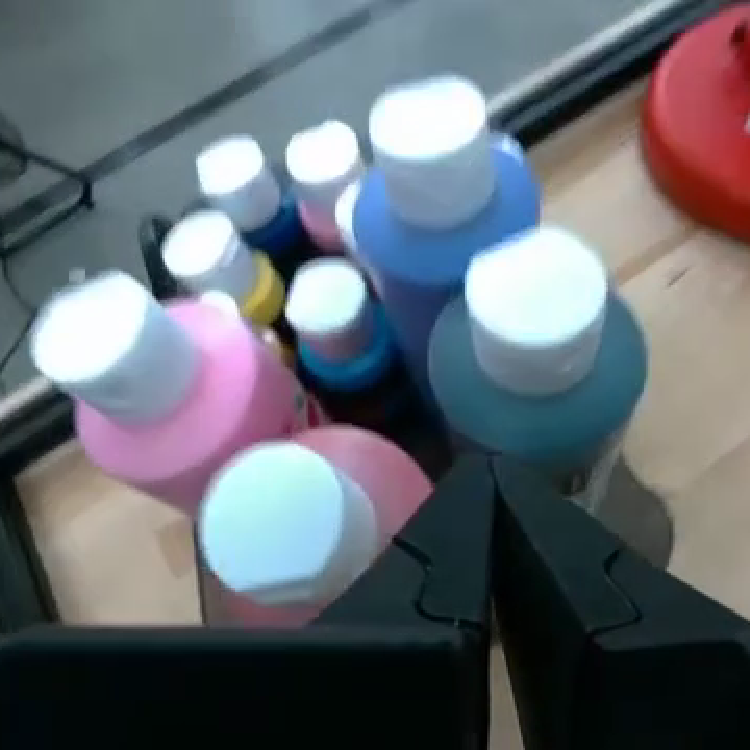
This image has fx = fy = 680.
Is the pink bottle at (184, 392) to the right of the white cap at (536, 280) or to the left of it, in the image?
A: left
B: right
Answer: A: left
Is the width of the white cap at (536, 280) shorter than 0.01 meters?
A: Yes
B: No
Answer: B: No
